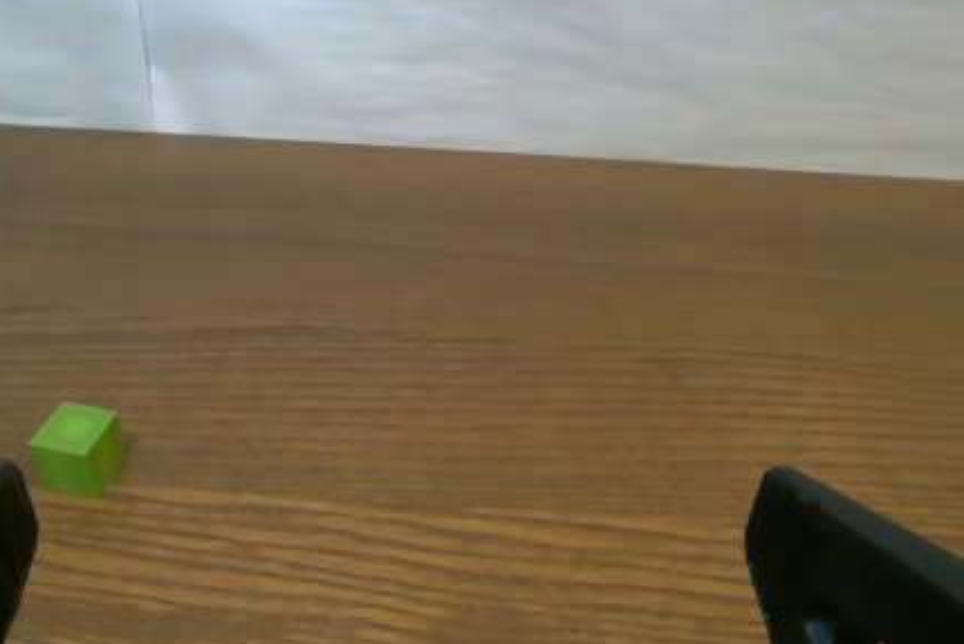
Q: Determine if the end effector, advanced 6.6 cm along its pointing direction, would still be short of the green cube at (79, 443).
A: Yes.
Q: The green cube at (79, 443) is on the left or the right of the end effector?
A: left
